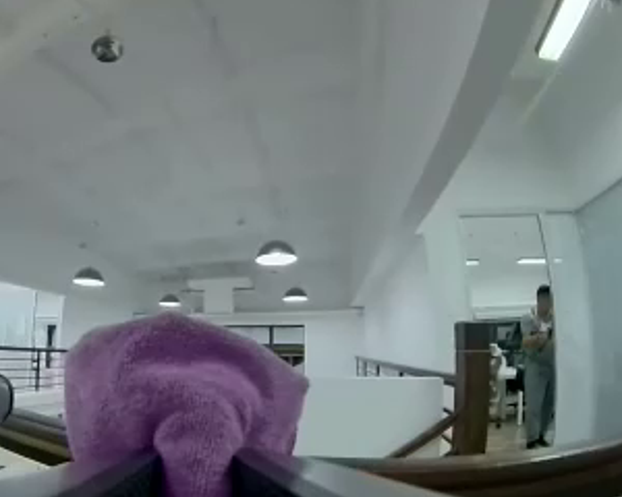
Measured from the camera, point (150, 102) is 2.87 metres away.
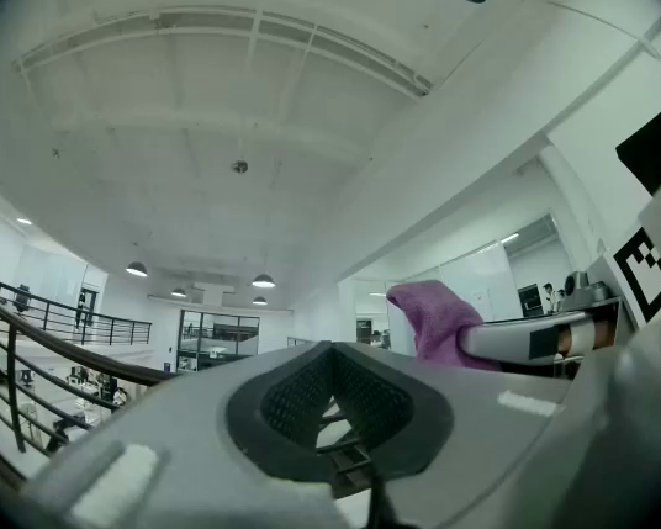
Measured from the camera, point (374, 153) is 2.33 metres away.
